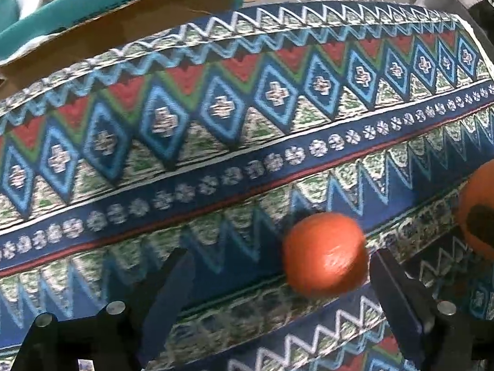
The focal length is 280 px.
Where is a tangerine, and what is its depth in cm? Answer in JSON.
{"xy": [324, 255], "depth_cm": 12.2}
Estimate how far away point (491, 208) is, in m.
0.119
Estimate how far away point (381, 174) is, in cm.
18.3
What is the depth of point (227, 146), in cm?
15.8
